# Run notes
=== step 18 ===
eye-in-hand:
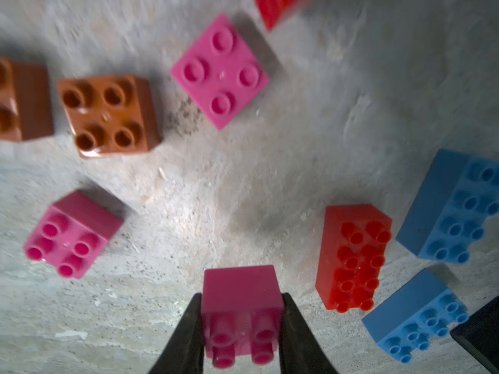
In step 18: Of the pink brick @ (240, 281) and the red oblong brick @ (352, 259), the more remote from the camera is the red oblong brick.
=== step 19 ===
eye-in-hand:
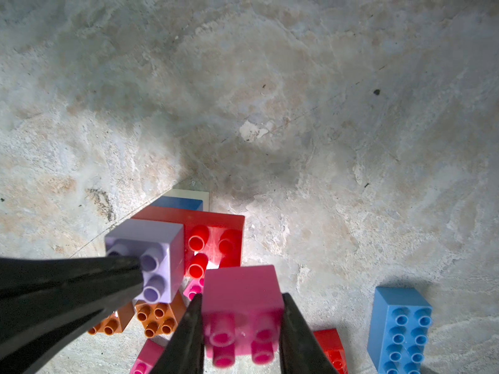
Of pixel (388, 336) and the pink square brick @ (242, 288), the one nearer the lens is the pink square brick @ (242, 288).
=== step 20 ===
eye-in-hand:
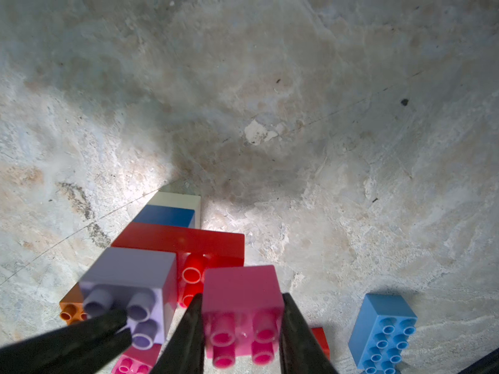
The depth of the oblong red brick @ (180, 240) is one hundred four millimetres.
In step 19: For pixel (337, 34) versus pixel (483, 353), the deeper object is pixel (483, 353).
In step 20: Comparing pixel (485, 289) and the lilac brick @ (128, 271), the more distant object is pixel (485, 289).
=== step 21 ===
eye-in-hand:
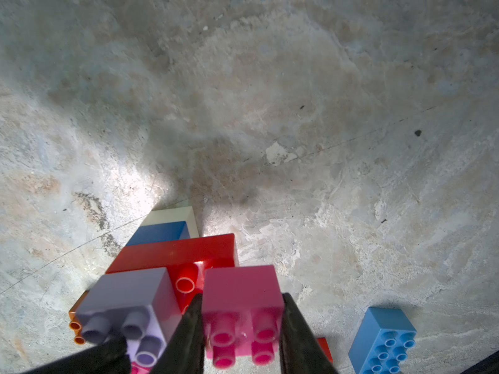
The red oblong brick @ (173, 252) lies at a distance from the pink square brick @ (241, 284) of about forty millimetres.
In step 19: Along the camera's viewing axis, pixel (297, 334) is seventy-one millimetres out.
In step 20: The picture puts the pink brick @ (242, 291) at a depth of eighty-four millimetres.
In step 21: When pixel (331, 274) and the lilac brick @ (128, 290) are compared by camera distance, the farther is pixel (331, 274).
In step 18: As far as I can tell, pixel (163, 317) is one hundred fifty-one millimetres from the camera.
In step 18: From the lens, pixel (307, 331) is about seventy-three millimetres away.
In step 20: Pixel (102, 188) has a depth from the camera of one hundred forty-four millimetres.
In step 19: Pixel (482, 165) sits one hundred fifty-five millimetres from the camera.
